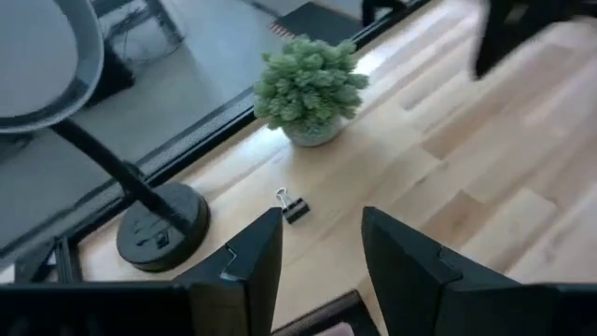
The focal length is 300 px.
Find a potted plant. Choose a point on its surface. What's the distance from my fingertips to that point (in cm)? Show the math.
Where the fingertips would meet: at (328, 223), depth: about 11.0 cm
Potted plant: at (308, 87), depth: about 36.5 cm
Forward = object depth - fingertip depth = 36.5 - 11.0 = 25.5 cm
Right of the fingertips: about -0.1 cm
Down from the fingertips: about -11.9 cm
Total distance = sqrt(forward^2 + right^2 + down^2) = sqrt(25.5^2 + (-0.1)^2 + (-11.9)^2) = 28.1 cm
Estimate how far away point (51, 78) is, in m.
0.194
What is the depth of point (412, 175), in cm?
38.5
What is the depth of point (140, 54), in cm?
294.0
